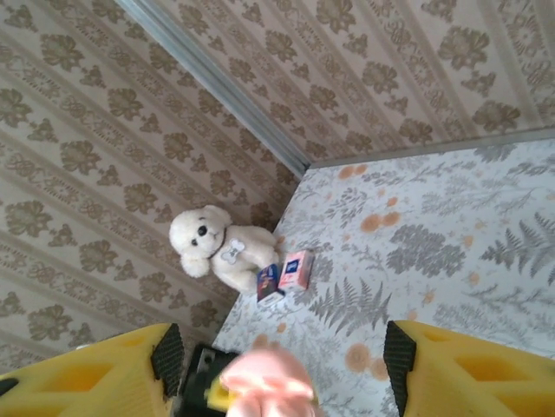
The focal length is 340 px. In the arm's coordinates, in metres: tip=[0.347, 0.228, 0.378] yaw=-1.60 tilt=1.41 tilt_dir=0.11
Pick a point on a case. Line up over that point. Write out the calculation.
Case: pixel (264, 382)
Spot straight below the gripper: below the image
Offset right in the image ~ -0.051 m
Offset up in the image ~ 0.020 m
Image right, in the arm's axes = (cos(yaw), sin(yaw)) = (cos(-1.60), sin(-1.60)) = (-0.029, -1.000)
Image up, in the arm's axes = (-sin(yaw), cos(yaw)) = (1.000, -0.029)
Move = offset right * image right + offset up * image up = -0.051 * (-0.029, -1.000) + 0.020 * (1.000, -0.029) = (0.021, 0.050) m
Goal = tip + move = (0.347, 0.228) + (0.021, 0.050) = (0.368, 0.278) m
Length of the move = sqrt(0.021**2 + 0.050**2) = 0.054 m
Lined up to begin with (within 0.02 m)? 0.054 >= 0.02, so no
